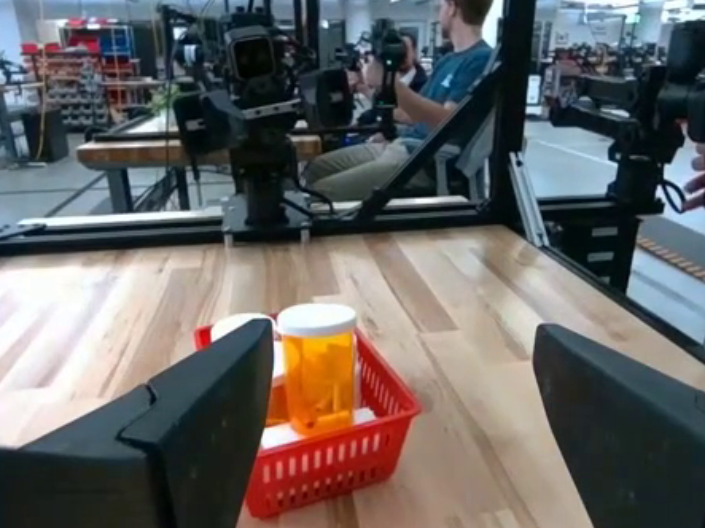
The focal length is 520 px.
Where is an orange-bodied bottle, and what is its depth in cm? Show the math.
Position in the image: (314, 325)
Opposite edges: (285, 369), (354, 369)
Size in pixels = 354 - 285 = 69 px
Real size ≈ 3.8 cm
Distance = focal length * real size / size in pixels = 520 * 3.8 / 69 = 28.6 cm
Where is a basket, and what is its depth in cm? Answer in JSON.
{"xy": [306, 471], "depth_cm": 28.6}
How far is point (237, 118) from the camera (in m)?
0.50
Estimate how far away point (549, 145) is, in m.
5.30
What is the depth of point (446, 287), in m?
0.59
